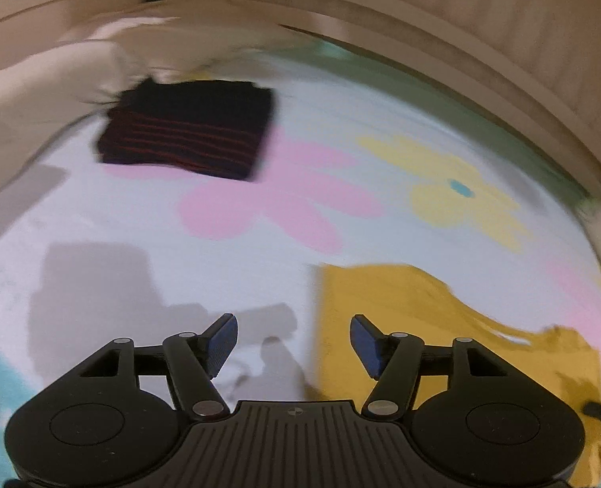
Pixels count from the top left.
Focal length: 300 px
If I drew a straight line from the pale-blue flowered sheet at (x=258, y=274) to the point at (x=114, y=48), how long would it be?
414 millimetres
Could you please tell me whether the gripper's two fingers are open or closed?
The gripper's two fingers are open, with a gap between them.
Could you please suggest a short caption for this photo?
Robot gripper above folded fabric
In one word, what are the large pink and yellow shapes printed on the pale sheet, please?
Flowers
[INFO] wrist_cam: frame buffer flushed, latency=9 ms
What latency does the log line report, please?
9 ms
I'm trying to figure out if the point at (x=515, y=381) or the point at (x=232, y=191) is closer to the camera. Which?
The point at (x=515, y=381)
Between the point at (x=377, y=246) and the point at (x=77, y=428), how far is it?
269 millimetres
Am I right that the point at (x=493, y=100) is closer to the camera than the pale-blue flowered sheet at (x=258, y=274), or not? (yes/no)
No
